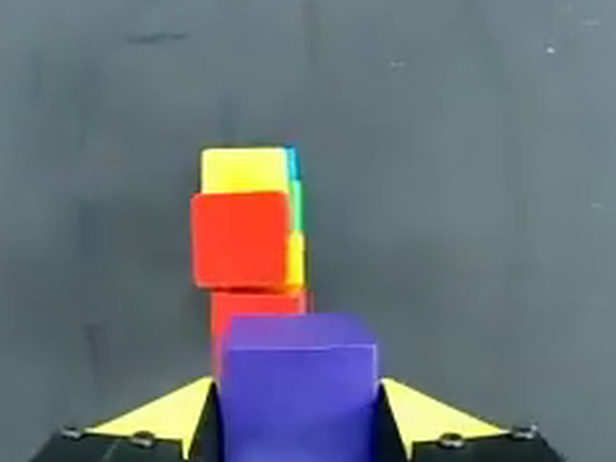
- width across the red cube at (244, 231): 29 mm
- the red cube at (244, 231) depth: 172 mm
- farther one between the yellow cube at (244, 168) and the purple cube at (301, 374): The yellow cube
